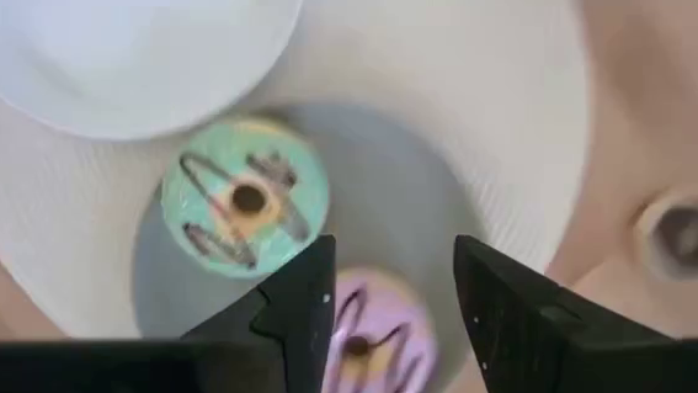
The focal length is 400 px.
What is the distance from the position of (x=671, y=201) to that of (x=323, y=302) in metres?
0.27

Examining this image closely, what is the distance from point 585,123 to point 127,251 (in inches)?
11.30

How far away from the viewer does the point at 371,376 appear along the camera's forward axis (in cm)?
21.1

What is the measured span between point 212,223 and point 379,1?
0.16 metres

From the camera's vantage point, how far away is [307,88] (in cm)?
23.6

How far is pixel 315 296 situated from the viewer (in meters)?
0.07

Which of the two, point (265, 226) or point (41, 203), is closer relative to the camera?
point (265, 226)

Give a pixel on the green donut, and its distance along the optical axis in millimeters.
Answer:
(244, 200), 201 millimeters

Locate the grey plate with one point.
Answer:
[467, 226]

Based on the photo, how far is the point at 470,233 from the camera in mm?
241

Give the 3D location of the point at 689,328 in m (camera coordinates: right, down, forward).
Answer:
(0.219, 0.085, 0.247)

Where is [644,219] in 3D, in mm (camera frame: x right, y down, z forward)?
(181, 14, 236)

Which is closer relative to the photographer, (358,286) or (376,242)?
(358,286)

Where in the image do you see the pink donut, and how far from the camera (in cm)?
[373, 336], 21.1 cm

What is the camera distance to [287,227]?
0.21 meters

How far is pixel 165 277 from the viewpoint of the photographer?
0.23 m

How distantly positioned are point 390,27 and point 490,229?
13.6cm

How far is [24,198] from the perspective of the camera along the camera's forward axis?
0.24 meters

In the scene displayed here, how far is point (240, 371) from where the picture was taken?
0.04 meters
